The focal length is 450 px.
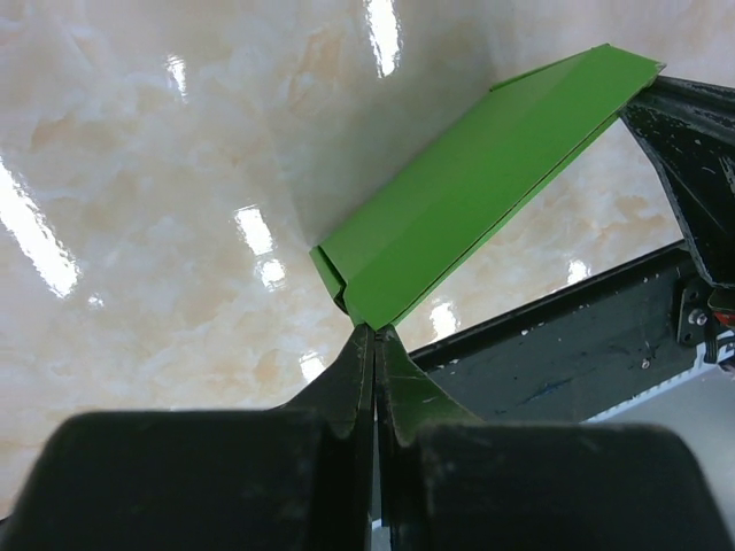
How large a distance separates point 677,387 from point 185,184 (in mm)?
427

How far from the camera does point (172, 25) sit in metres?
0.177

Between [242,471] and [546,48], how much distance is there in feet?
0.839

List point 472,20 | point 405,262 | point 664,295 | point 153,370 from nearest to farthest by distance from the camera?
1. point 405,262
2. point 472,20
3. point 153,370
4. point 664,295

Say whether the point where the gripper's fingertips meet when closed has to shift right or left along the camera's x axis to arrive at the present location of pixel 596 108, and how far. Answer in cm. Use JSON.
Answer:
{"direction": "right", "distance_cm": 7.3}

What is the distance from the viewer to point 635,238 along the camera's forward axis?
12.07 inches

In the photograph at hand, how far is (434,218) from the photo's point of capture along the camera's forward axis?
153mm

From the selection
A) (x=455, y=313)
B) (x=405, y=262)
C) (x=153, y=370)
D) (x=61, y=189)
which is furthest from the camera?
(x=455, y=313)

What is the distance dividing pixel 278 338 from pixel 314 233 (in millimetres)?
65

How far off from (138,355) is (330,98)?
0.163m

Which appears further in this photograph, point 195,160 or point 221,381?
point 221,381

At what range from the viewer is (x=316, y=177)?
0.724ft

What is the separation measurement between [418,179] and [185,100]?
105 millimetres

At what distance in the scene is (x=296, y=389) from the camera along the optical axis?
274mm

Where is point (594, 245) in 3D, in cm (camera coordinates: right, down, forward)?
(14.7, -2.1, 29.7)

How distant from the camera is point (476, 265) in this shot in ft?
0.901

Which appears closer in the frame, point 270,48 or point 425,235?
point 425,235

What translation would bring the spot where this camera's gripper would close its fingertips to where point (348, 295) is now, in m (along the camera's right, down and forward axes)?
(-0.009, -0.013, 0.002)

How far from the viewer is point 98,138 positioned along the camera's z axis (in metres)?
0.185

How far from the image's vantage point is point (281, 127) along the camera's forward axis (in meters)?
0.206

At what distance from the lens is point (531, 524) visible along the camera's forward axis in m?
0.029

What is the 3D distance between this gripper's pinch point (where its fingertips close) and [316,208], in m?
0.099

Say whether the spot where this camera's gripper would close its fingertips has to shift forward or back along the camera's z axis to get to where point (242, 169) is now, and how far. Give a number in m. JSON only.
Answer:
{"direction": "forward", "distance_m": 0.059}

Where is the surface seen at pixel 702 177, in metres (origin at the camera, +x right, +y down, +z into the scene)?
(0.113, -0.034, 0.153)

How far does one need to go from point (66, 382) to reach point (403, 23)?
0.242 m

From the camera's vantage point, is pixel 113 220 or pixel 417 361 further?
pixel 417 361

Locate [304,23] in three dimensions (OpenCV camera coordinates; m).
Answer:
(-0.029, -0.108, 0.190)
